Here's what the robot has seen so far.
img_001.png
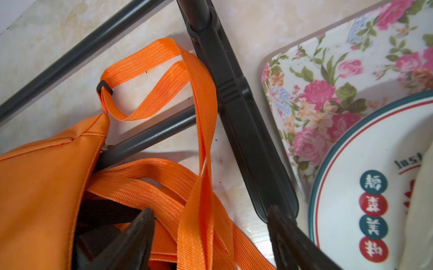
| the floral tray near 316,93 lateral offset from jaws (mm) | right by 101 |
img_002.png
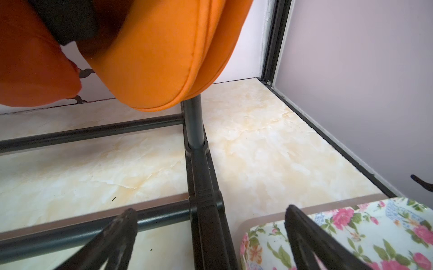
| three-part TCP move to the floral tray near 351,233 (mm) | right by 148, down by 80, forward by 40 |
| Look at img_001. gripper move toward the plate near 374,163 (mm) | right by 133, up by 7, forward by 41 |
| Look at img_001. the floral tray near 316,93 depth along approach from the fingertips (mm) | 91 |
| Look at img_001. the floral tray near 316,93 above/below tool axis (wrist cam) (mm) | up by 50 |
